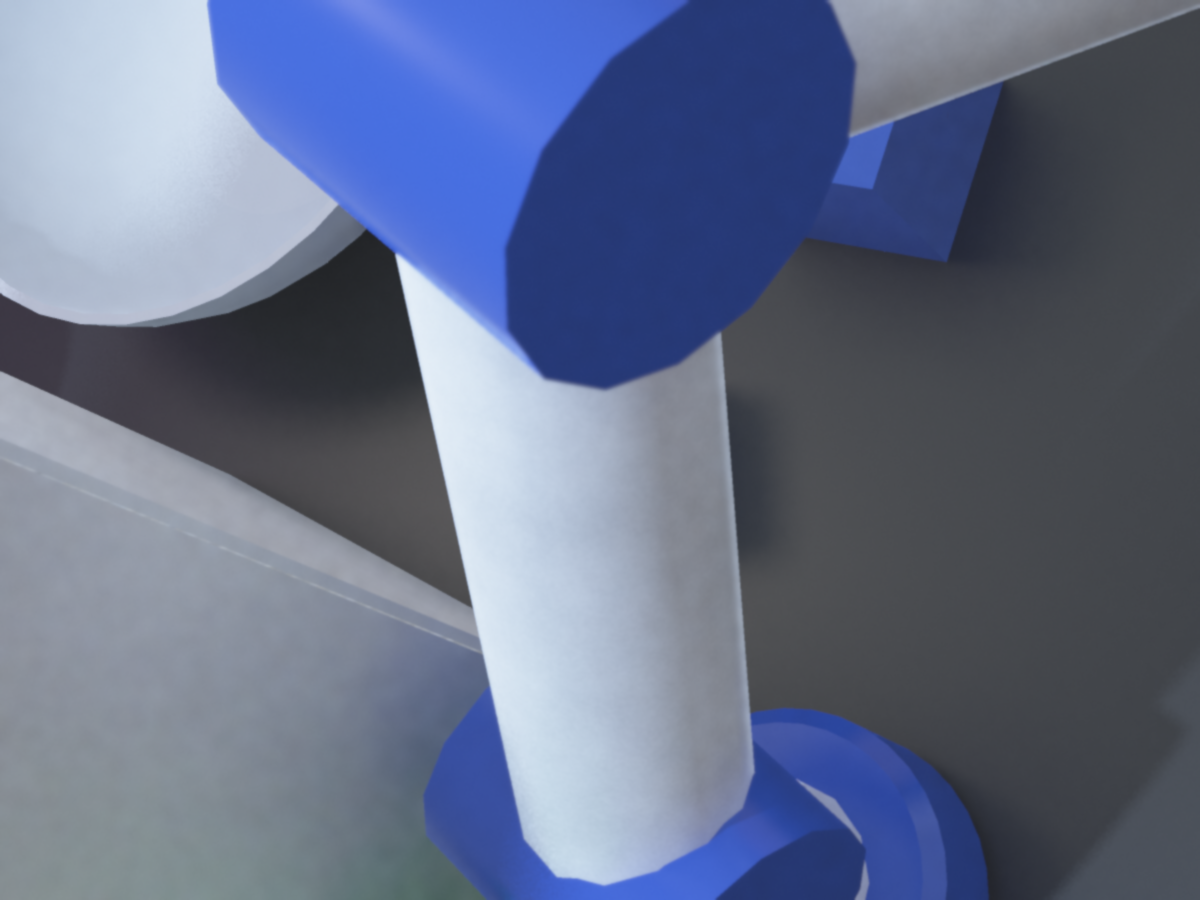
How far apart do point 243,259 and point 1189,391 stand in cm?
27.7

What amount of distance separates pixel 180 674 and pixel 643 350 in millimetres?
159

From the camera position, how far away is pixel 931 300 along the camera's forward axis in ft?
1.975

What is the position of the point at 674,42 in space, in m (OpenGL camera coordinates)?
(0.009, 0.050, -0.296)

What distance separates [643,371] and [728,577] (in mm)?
85

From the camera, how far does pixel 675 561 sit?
0.386 m

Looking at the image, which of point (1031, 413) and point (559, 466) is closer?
point (559, 466)

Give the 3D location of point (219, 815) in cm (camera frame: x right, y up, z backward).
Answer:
(-7.5, -7.2, -47.7)

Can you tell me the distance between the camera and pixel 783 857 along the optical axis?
455 millimetres

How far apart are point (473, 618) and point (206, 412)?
5.70 inches

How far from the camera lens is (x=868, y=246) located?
2.010 ft

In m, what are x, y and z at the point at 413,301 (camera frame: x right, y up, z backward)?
(-0.027, 0.021, -0.351)

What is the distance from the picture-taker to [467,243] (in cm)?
30.4

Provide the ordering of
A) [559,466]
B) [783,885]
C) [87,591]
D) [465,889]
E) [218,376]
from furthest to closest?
1. [218,376]
2. [465,889]
3. [783,885]
4. [87,591]
5. [559,466]

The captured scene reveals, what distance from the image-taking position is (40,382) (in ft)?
2.415

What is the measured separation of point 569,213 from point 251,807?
0.717 ft

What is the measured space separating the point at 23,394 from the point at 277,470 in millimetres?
131

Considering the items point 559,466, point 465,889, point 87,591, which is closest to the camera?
point 559,466

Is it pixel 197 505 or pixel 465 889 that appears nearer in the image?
pixel 197 505

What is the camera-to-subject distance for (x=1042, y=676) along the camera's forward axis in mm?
562

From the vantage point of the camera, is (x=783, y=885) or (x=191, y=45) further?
(x=191, y=45)

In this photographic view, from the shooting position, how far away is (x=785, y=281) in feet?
2.045

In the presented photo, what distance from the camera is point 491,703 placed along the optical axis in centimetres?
47.9
